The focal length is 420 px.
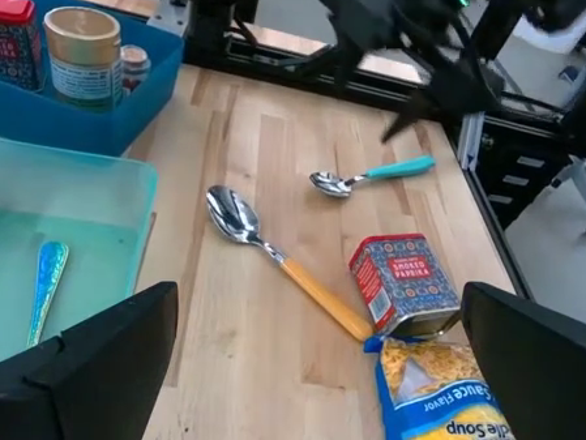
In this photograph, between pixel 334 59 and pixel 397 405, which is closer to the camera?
pixel 397 405

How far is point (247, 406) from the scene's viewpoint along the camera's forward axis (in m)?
0.284

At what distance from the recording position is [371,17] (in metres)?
0.310

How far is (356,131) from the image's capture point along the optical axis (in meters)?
0.565

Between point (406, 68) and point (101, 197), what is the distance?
586 mm

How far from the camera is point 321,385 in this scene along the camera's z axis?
308 mm

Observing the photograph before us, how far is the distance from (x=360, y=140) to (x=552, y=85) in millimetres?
3174

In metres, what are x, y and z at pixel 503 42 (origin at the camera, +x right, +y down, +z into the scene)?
(0.277, -0.234, 0.560)

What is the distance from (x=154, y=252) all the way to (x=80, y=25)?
206mm

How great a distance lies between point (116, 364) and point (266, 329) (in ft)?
0.859

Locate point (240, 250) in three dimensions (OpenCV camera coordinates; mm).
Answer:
(-47, 27, 376)

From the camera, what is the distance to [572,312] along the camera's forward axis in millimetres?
1625

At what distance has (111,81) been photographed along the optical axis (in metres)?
0.380

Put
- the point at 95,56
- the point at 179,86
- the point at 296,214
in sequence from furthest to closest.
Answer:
1. the point at 179,86
2. the point at 296,214
3. the point at 95,56

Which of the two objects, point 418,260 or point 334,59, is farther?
point 334,59

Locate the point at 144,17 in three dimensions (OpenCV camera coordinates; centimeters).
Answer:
(-21.8, -29.6, 61.4)

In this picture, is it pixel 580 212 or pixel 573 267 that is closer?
pixel 573 267

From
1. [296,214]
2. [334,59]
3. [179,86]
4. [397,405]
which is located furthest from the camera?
[334,59]

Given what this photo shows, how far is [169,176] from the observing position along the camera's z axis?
0.415m

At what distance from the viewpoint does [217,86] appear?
1.813 ft

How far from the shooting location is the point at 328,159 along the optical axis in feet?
1.655

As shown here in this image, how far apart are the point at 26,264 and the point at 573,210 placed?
2.436 meters
